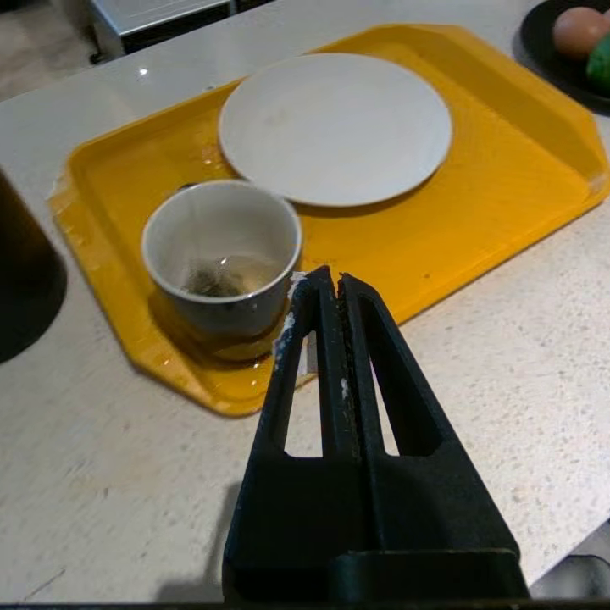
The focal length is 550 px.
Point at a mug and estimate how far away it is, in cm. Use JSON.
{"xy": [223, 253], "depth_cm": 36.6}
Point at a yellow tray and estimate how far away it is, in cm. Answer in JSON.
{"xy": [504, 169], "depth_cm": 47.5}
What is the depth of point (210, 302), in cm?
28.9
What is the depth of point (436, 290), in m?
0.396
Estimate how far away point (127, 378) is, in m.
0.371
